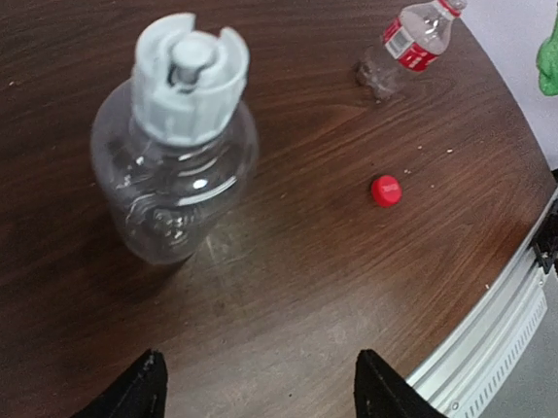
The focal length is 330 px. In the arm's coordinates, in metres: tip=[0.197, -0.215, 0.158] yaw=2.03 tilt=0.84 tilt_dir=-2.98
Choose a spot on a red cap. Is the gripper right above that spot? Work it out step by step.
Red cap: at (386, 188)
Going straight down, the gripper lands at: (198, 338)
Offset right in the picture ~ 0.172 m
Offset up in the picture ~ 0.137 m
Picture right, in the arm's axes = (cos(yaw), sin(yaw)) = (cos(2.03), sin(2.03)) = (-0.443, 0.896)
Picture up, in the arm's axes = (-sin(yaw), cos(yaw)) = (-0.896, -0.443)
Move = offset right * picture right + offset up * picture up = 0.172 * (-0.443, 0.896) + 0.137 * (-0.896, -0.443) = (-0.199, 0.093) m
New position = tip + move = (0.197, -0.215) + (-0.199, 0.093) = (-0.002, -0.122) m
Length of the move = sqrt((-0.199)**2 + 0.093**2) = 0.220 m
Lined up (within 0.02 m)? 0.220 >= 0.02, so no
